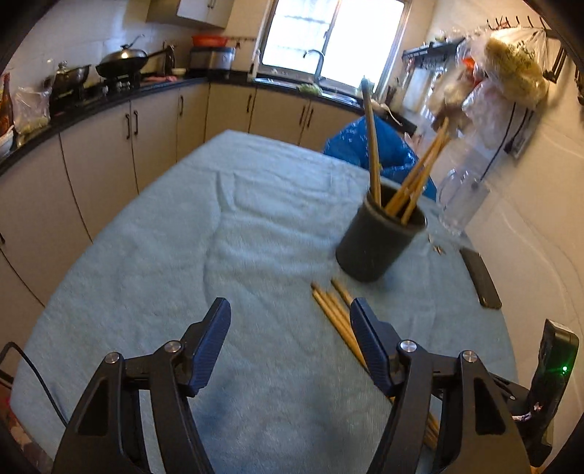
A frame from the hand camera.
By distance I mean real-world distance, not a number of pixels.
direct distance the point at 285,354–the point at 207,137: 1717 mm.
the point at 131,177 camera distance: 891 mm.
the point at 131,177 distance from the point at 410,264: 1206 mm.
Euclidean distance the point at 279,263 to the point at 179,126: 1330 mm.
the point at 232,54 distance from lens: 1133 mm.
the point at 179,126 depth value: 1128 mm.
